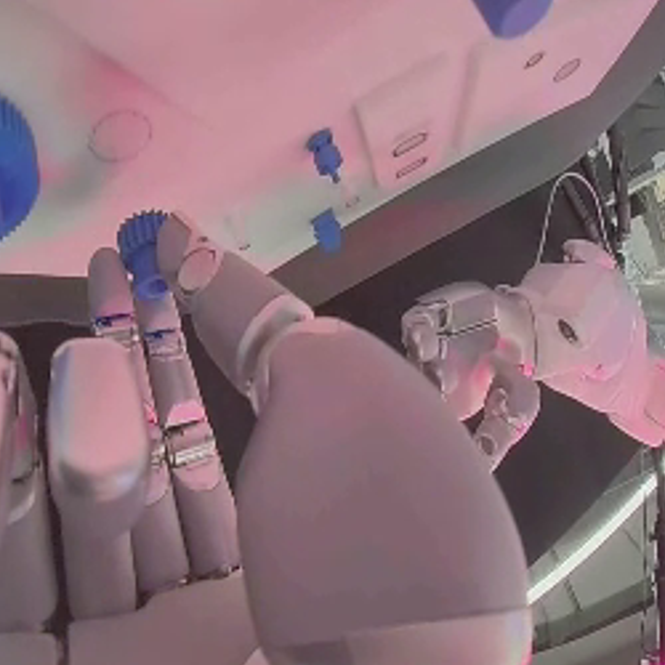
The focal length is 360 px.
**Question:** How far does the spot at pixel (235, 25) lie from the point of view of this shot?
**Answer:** ~8.2 cm.

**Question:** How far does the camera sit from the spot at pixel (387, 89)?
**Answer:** ~15.4 cm.

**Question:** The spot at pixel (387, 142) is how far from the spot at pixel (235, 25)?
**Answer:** ~12.6 cm.

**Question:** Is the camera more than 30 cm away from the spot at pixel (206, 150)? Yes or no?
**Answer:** No.

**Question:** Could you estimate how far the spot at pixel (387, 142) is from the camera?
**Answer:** ~19.4 cm.

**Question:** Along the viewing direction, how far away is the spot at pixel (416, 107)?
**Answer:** ~17.3 cm.

